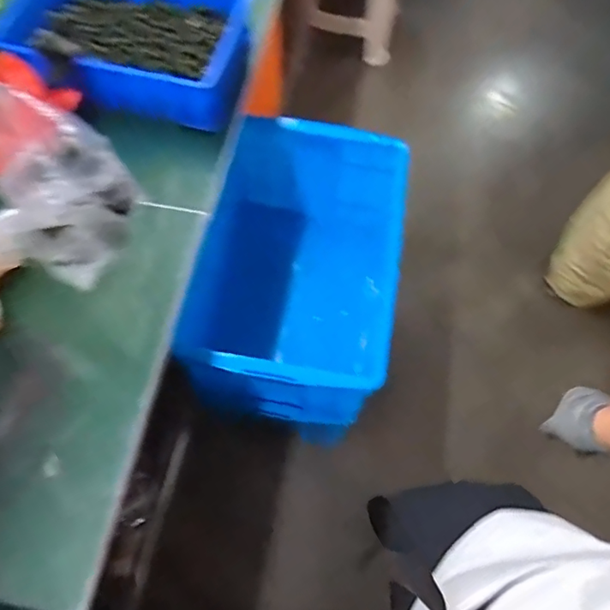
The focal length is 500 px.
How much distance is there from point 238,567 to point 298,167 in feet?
3.134

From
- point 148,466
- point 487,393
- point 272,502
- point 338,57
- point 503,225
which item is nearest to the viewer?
point 148,466

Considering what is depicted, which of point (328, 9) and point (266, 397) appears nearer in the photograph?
point (266, 397)

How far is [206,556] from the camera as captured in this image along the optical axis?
3.834 ft

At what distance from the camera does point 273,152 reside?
107.9 cm

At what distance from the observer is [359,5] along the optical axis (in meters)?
1.753

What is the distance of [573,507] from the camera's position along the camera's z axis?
1.315 m

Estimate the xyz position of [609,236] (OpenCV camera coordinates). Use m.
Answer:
(0.806, -0.180, 1.319)

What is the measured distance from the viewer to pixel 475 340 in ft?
5.013

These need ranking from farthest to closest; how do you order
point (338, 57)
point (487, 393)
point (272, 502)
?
point (338, 57), point (487, 393), point (272, 502)

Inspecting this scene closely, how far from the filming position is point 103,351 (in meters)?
1.040

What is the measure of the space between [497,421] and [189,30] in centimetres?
124.4

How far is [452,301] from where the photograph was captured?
155.0cm

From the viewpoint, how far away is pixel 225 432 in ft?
4.266

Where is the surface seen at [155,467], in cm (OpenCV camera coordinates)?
(-34.9, 37.9, 116.5)

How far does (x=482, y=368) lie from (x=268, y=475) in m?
0.704

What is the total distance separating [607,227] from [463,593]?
48.48 inches

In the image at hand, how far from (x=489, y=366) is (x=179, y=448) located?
92.4cm

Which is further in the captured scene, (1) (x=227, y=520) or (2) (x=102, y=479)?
(1) (x=227, y=520)

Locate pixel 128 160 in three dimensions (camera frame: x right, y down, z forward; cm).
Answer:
(-34.3, -28.0, 96.6)

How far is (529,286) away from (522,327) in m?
0.127

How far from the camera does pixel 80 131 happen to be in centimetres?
64.0

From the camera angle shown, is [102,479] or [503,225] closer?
[102,479]
